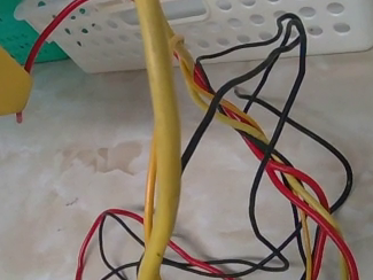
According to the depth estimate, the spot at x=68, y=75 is 0.41 metres from the camera.
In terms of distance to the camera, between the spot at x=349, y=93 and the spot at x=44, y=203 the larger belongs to the spot at x=44, y=203.
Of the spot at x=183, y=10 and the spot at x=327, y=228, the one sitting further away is the spot at x=183, y=10.
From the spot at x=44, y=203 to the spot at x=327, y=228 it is 0.21 metres.
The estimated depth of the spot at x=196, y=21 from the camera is 0.28 metres.
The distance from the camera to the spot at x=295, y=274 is 0.21 metres.
